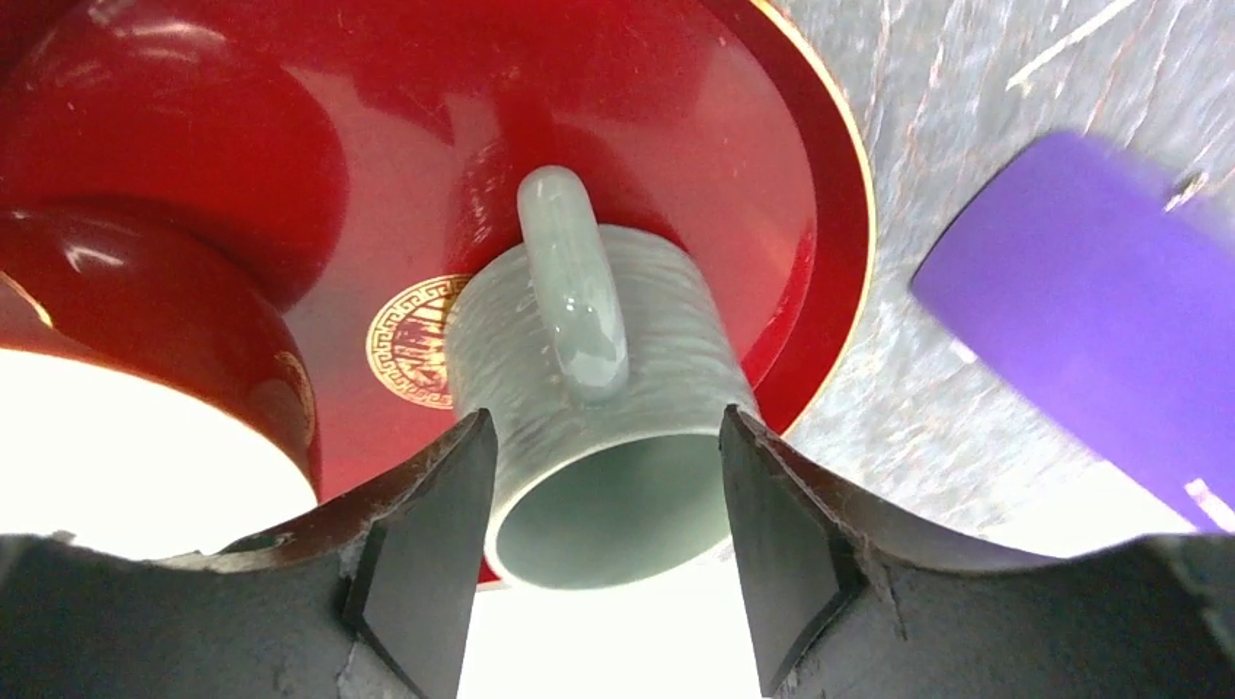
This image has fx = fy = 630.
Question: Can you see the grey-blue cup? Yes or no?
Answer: Yes.

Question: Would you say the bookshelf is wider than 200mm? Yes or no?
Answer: This photo doesn't show any bookshelf.

